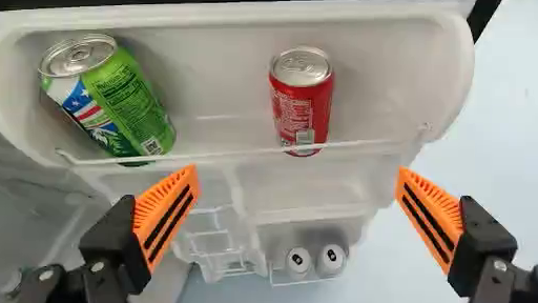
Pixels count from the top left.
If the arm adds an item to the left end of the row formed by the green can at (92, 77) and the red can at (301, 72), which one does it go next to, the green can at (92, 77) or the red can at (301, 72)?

the green can

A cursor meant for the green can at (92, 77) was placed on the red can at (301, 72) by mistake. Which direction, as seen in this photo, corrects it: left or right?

left

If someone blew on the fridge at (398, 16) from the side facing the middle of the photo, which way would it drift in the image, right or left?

right

